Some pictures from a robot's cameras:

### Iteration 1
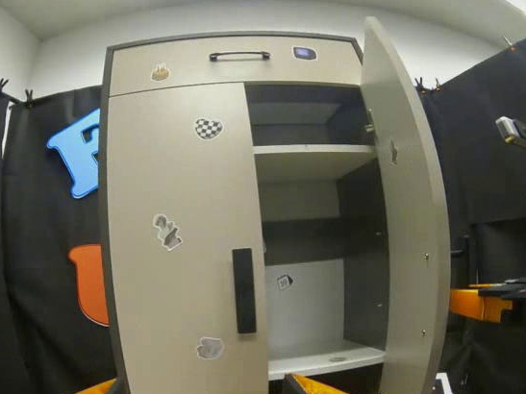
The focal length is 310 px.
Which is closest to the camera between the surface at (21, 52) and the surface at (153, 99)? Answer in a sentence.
The closer one is the surface at (153, 99).
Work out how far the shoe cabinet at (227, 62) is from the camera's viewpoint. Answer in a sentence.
The shoe cabinet at (227, 62) sits about 53.6 cm away.
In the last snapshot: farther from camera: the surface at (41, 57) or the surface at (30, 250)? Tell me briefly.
Farther: the surface at (41, 57)

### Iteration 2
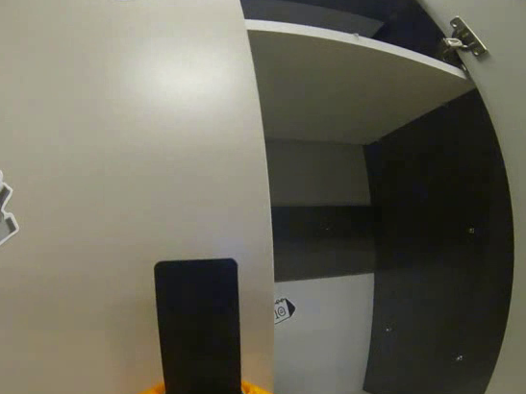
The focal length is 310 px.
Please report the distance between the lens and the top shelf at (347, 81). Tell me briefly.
Roughly 28.9 cm.
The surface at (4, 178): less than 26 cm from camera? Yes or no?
Yes
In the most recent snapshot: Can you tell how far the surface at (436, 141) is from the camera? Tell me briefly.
31.8 cm or so.
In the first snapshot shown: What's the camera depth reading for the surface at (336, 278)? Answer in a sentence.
It's roughly 76.1 cm from the lens.
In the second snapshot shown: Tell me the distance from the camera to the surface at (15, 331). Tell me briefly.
Approximately 10.6 cm.
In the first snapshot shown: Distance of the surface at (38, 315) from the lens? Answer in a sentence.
I'd say 72.9 cm.
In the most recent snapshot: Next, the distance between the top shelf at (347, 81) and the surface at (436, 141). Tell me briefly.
Roughly 13.0 cm.
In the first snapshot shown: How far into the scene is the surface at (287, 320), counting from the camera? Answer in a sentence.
That's 72.2 cm.
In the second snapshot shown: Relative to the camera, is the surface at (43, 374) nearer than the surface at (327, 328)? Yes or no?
Yes
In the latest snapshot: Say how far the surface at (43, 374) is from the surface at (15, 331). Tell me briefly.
About 3.1 cm.
